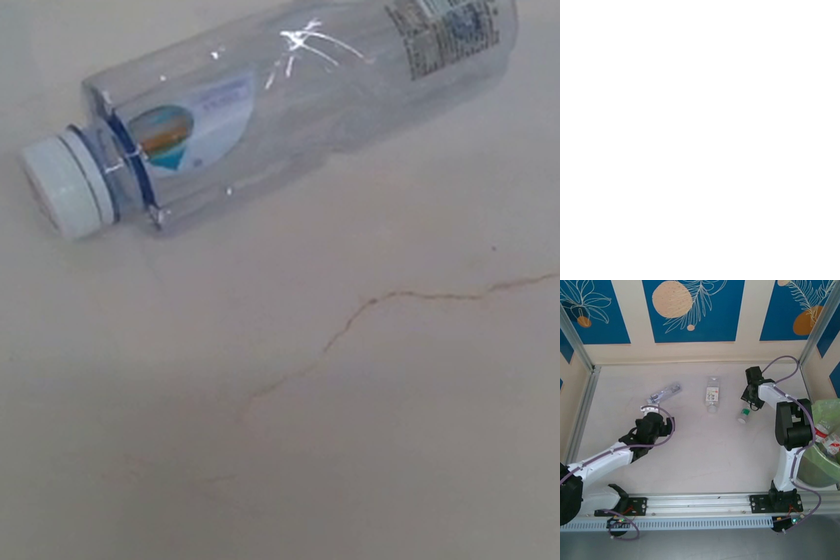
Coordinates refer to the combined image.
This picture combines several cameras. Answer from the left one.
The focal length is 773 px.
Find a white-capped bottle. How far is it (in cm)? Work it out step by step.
Pixel: (273, 89)
Endpoints: (243, 18), (302, 167)
Apparent span = √((302 − 243)² + (167 − 18)²) = 160 px
Physical span ≈ 5.3 cm
Depth = focal length × physical span ÷ apparent span = 773 × 5.3 ÷ 160 = 25.6 cm
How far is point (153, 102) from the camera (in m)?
0.238
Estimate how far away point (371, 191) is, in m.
0.287
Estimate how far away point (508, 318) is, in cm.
26.4
